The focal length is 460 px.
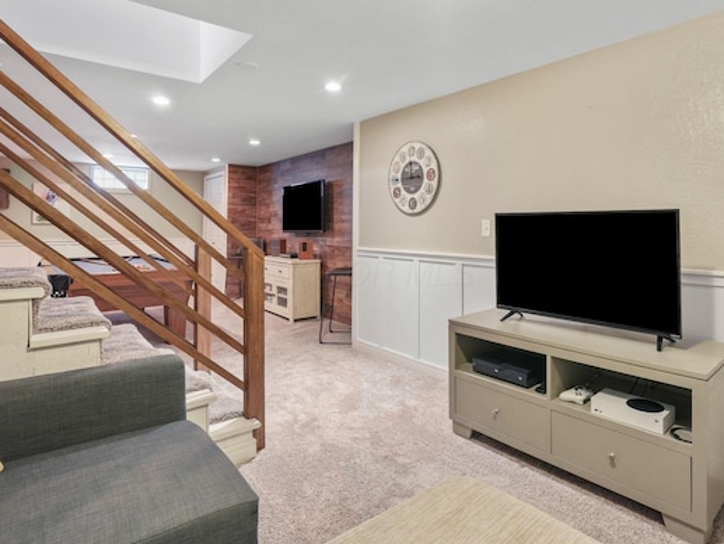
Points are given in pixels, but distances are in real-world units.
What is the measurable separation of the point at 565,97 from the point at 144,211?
738 centimetres

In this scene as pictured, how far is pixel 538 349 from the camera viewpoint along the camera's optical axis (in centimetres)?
216

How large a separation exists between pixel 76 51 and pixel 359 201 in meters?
2.42

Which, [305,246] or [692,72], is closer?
[692,72]

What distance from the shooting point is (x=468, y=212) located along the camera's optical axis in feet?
11.0

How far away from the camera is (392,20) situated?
2292 mm

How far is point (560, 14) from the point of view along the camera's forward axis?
7.10 feet

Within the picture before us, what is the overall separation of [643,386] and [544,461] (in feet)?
2.08

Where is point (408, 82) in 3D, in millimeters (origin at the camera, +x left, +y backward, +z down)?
(-327, -3173, -1323)

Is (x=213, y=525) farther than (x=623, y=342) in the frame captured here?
No

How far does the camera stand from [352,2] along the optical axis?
214 cm

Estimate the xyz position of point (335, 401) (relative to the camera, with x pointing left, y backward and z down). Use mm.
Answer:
(176, -3114, 880)

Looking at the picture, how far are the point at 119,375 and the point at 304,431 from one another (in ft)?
3.92

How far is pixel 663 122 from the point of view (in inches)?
89.3

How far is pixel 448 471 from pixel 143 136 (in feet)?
16.5

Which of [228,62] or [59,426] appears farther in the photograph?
[228,62]

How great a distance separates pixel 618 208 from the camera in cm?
247

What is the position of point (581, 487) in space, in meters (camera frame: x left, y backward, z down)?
(-1.01, -2.04, 0.98)

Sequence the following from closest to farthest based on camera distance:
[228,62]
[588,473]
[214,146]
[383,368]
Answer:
1. [588,473]
2. [228,62]
3. [383,368]
4. [214,146]

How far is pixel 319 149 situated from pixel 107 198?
12.2 ft

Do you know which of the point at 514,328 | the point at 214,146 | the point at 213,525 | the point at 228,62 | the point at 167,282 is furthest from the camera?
the point at 214,146

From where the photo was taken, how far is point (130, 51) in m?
3.10

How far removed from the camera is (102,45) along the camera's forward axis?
119 inches
